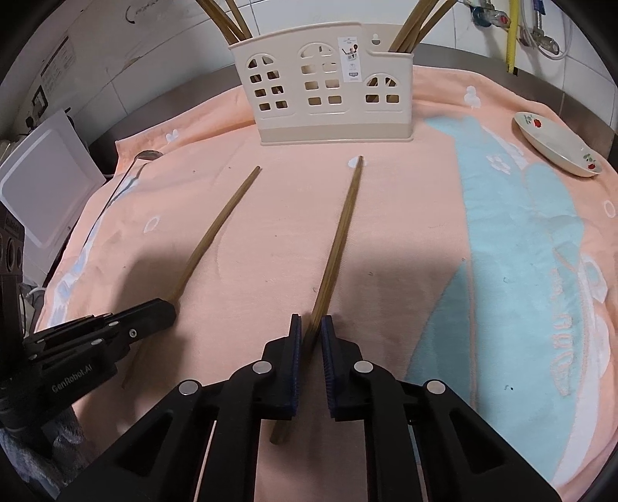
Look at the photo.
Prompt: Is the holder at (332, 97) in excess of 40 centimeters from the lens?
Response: no

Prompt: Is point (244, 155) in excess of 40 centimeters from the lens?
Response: no

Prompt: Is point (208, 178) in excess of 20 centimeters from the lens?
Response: yes

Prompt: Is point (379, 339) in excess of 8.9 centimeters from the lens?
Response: yes

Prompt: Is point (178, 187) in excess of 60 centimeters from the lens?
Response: no

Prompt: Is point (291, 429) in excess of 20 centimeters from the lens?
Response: no

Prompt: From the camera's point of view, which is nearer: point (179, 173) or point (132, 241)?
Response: Point (132, 241) is closest.

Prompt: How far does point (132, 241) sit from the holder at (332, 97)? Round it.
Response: Straight line: 27 centimeters.

